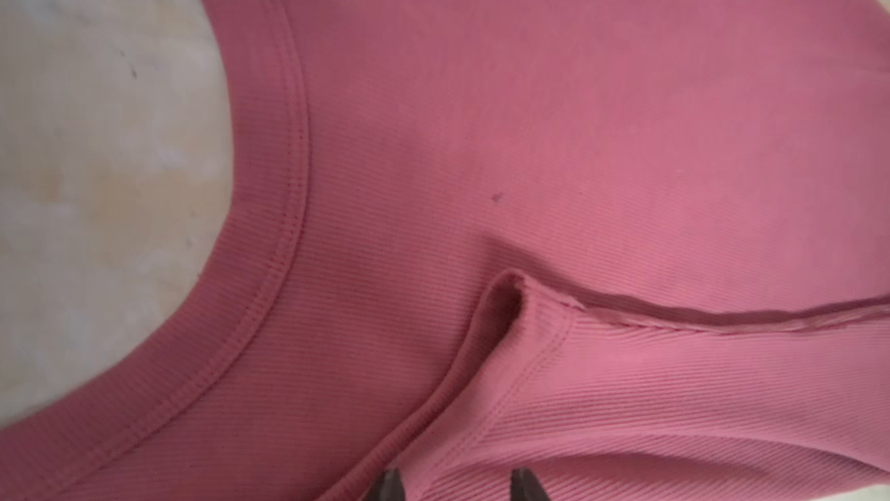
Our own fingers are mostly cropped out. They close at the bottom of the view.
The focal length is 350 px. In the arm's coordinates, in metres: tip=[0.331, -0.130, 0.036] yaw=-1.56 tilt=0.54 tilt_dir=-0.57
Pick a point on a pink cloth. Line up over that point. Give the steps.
Pink cloth: pixel (678, 150)
Where the gripper would land: (428, 452)
Error right in the image ≈ 0.108 m
Error up in the image ≈ 0.105 m
Image right, in the arm's axes = (cos(yaw), sin(yaw)) = (cos(-1.56), sin(-1.56)) = (0.011, -1.000)
Image up, in the arm's axes = (-sin(yaw), cos(yaw)) = (1.000, 0.011)
Move = error right × image right + error up × image up = 0.108 × (0.011, -1.000) + 0.105 × (1.000, 0.011) = (0.106, -0.107) m
Target = tip + move = (0.331, -0.130) + (0.106, -0.107) = (0.437, -0.237) m
Length of the move = √(0.106² + (-0.107)²) = 0.151 m
Lined up to begin with (within 0.02 m)? 0.151 ≥ 0.02, so no
